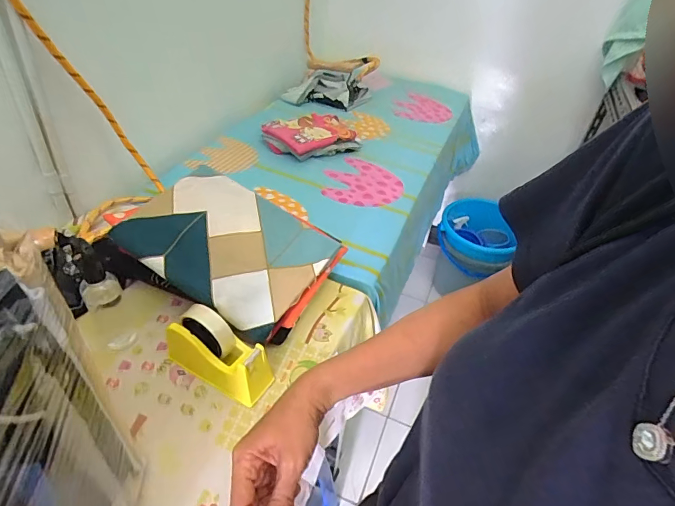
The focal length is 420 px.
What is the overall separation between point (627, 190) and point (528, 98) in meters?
1.930

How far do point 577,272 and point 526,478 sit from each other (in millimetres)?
108

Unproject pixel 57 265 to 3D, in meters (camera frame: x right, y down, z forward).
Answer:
(-0.466, 0.021, 0.697)

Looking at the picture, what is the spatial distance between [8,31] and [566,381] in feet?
2.840

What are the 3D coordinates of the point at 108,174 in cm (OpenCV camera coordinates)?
(-48.5, -16.8, 88.8)

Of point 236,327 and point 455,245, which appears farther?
point 455,245

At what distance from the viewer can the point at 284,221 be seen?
0.727 metres

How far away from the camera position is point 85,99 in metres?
0.791

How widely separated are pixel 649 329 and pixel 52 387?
15.68 inches

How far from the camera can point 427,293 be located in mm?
2122

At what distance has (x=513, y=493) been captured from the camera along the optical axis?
0.636 ft

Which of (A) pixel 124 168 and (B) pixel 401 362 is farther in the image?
(A) pixel 124 168

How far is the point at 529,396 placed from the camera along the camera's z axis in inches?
8.36

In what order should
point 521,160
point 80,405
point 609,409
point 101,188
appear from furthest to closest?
1. point 521,160
2. point 101,188
3. point 80,405
4. point 609,409

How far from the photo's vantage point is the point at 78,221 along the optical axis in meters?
0.876

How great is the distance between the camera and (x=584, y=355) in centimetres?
19.4

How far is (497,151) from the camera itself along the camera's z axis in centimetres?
201.3

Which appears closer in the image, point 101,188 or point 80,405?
point 80,405

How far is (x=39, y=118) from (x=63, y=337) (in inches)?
23.58

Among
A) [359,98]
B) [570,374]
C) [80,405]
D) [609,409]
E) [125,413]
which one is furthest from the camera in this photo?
[359,98]

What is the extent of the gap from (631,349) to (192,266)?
633mm

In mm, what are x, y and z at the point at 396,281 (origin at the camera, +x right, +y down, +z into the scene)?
(169, 81, 1196)

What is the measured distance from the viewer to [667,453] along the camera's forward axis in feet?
0.471
